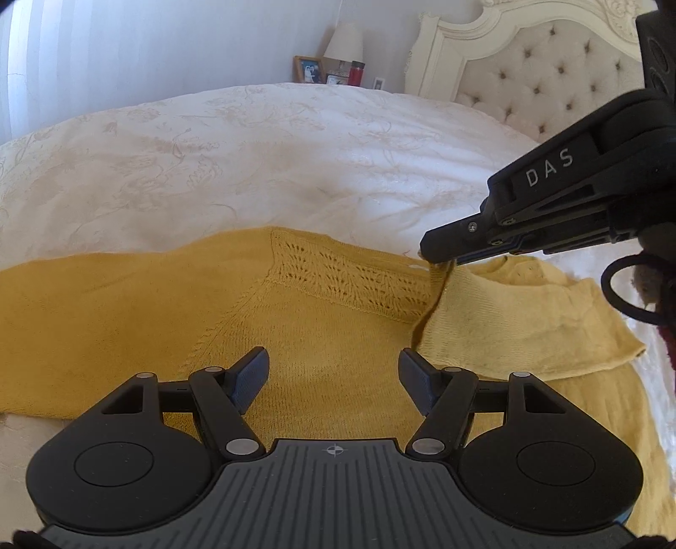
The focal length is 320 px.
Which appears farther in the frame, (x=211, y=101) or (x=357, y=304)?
(x=211, y=101)

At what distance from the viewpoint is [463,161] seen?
1.719 ft

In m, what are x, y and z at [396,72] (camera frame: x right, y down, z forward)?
(0.325, -1.092, 1.348)

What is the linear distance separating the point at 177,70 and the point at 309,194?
3.823ft

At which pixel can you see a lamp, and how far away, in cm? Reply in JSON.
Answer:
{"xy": [344, 42], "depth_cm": 124.8}

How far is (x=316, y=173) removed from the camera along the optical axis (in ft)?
1.17

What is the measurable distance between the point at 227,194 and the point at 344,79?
1353mm

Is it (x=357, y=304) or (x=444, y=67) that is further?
(x=444, y=67)

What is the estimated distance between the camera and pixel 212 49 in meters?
0.99

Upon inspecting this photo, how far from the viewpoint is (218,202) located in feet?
0.91

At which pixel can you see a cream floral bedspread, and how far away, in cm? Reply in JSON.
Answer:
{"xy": [262, 160], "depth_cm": 35.2}

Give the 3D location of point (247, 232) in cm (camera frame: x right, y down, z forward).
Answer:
(-7.2, -4.0, 25.1)

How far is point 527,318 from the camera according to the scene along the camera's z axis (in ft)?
0.79

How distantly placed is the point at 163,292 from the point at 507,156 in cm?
83.8

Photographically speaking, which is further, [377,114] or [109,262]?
[377,114]

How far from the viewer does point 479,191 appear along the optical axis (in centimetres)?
42.5

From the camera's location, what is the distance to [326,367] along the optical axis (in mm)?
176

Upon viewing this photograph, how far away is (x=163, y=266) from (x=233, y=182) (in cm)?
13.9

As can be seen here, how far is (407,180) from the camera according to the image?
39.8cm
